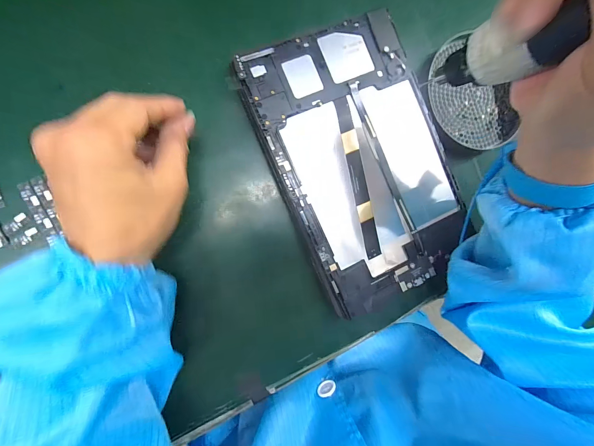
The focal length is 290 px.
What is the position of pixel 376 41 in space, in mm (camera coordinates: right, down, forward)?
(70, -159, 251)

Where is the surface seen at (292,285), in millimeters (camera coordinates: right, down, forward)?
(-4, 59, 269)

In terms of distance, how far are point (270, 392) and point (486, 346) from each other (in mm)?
191

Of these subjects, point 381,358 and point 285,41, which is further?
point 381,358

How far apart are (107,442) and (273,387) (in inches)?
4.97

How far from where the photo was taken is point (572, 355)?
0.21 m

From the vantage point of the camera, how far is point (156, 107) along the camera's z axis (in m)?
0.18

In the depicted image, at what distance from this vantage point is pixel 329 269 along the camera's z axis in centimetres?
24.6

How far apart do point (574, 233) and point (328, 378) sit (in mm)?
250

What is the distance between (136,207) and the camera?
0.16m

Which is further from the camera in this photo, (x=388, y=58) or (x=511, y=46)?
(x=388, y=58)

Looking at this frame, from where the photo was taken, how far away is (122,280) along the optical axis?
0.17m

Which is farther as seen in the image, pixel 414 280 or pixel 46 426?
pixel 414 280

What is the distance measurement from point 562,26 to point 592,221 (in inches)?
3.90

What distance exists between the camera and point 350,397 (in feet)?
0.89

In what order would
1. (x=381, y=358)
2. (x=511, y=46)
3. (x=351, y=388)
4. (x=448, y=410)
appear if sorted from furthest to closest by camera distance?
(x=381, y=358)
(x=351, y=388)
(x=448, y=410)
(x=511, y=46)

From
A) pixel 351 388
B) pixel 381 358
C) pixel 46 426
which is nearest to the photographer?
pixel 46 426

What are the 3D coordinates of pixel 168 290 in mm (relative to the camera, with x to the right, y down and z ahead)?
(-92, 49, 212)

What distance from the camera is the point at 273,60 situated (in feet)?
0.78

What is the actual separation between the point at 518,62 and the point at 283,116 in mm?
158

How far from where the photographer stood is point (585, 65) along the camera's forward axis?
0.11m

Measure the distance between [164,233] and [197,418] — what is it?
0.18 metres

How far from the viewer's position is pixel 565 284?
162 millimetres
